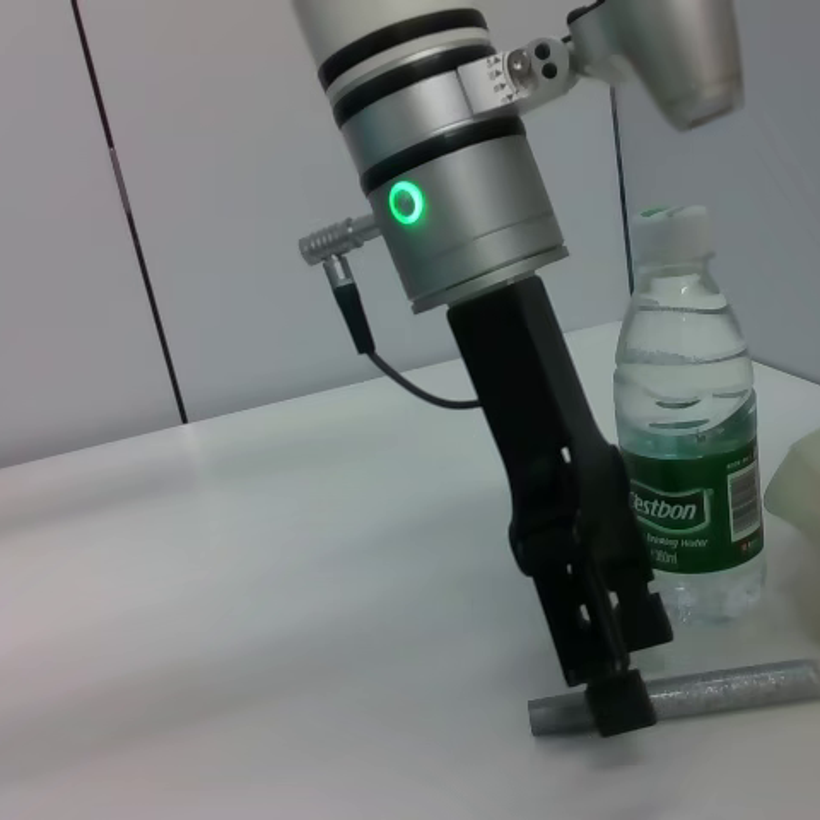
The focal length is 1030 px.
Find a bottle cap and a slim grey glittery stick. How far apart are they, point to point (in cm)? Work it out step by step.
Bottle cap: at (667, 234), depth ~ 40.5 cm
Slim grey glittery stick: at (730, 691), depth ~ 40.5 cm
Offset in the image plane ~ 18.0 cm
Depth offset = 40.5 - 40.5 = 0.0 cm
Distance = sqrt(offset in the image plane**2 + depth offset**2) = sqrt(18.0**2 + 0.0**2) = 18.0 cm
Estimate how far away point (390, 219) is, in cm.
31.9
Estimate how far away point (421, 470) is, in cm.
67.4
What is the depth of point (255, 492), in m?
0.673
